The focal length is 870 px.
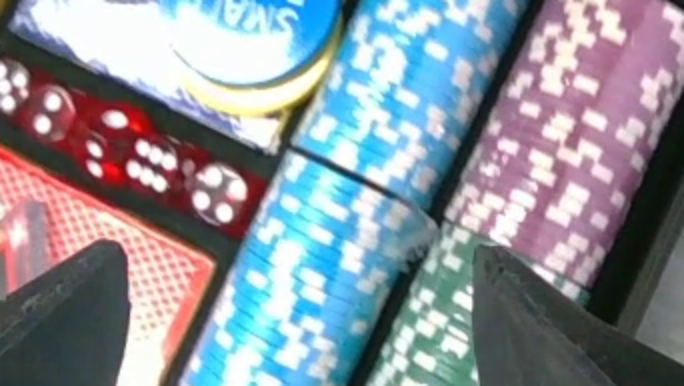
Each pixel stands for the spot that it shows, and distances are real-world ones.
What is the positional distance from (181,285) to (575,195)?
0.353 feet

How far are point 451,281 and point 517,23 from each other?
69 mm

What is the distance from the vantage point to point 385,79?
21.0 cm

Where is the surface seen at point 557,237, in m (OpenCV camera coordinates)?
(0.049, 0.010, 0.199)

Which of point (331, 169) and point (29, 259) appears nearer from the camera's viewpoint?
point (331, 169)

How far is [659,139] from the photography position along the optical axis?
20.8 cm

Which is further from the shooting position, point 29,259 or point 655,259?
point 29,259

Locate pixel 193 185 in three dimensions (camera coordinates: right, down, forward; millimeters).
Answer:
(-42, -2, 241)

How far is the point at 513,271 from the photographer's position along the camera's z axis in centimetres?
12.5

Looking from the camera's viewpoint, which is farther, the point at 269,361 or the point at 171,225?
the point at 171,225

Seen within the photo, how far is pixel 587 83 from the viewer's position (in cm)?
19.9

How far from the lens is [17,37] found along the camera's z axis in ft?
0.849

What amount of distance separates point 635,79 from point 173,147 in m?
0.124

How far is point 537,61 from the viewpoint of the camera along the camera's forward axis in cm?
20.7

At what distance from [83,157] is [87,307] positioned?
0.451 ft

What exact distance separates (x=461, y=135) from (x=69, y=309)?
0.127 m

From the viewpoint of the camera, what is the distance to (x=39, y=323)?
104 mm

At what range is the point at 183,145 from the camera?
0.804ft

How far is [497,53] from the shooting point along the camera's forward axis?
218mm

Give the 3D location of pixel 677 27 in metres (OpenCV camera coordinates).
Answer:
(0.077, -0.038, 0.199)

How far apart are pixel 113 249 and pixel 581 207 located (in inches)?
4.31
